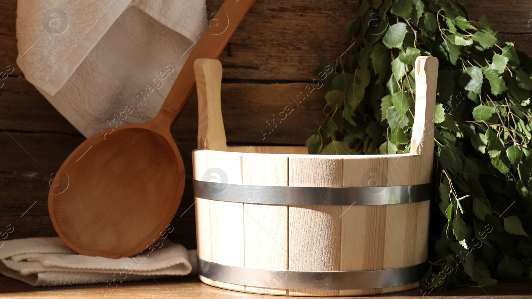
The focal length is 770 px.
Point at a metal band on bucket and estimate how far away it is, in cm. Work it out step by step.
Location: (312, 195)
Edge pixels: (195, 193), (430, 197)
Size in the image = √((430 − 195)² + (197 − 193)²) = 235 px
True size ≈ 25.6 cm
Depth = focal length × true size / size in the image = 770 × 25.6 / 235 = 83.9 cm
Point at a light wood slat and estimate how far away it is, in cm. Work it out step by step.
Location: (266, 220)
Edge pixels: (265, 154), (268, 292)
Size in the image = √((268 − 265)² + (292 − 154)²) = 138 px
True size ≈ 15.0 cm
Depth = focal length × true size / size in the image = 770 × 15.0 / 138 = 83.7 cm
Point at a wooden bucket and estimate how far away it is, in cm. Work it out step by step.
Location: (312, 208)
Edge pixels: (197, 202), (428, 212)
Size in the image = √((428 − 197)² + (212 − 202)²) = 231 px
True size ≈ 25.4 cm
Depth = focal length × true size / size in the image = 770 × 25.4 / 231 = 84.7 cm
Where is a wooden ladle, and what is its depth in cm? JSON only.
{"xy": [134, 164], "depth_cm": 102.3}
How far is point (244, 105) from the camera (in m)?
1.104
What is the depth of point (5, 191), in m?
1.103
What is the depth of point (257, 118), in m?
1.104
